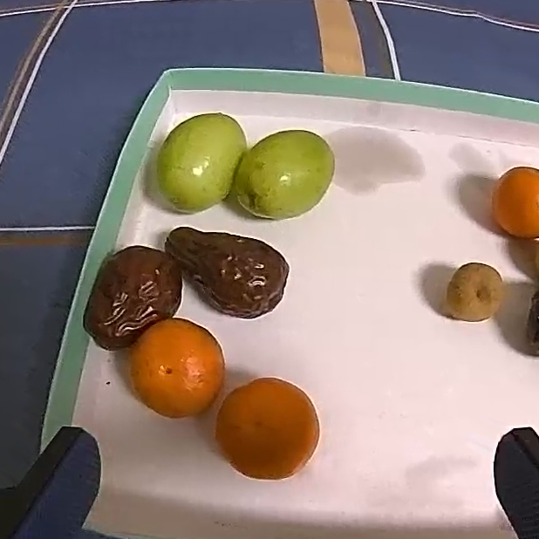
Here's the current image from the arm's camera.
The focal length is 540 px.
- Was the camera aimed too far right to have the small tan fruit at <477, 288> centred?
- No
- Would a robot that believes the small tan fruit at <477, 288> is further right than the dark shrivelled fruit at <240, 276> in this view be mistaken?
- No
